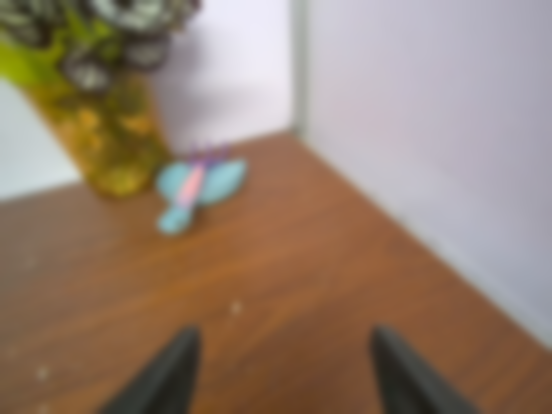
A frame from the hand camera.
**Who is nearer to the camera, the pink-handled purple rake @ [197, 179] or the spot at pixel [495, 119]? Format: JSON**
{"result": "spot at pixel [495, 119]"}

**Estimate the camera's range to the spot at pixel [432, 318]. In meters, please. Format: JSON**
{"result_m": 0.215}

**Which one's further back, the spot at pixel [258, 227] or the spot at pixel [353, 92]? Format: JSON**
{"result": "spot at pixel [353, 92]"}

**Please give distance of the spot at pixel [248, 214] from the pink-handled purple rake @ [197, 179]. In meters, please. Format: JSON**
{"result_m": 0.102}

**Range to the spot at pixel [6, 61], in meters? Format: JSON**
{"result_m": 0.278}

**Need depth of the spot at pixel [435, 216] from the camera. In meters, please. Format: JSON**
{"result_m": 0.313}

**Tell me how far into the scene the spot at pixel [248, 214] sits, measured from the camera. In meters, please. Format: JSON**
{"result_m": 0.353}

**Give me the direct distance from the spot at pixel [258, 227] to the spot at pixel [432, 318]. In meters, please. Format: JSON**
{"result_m": 0.216}

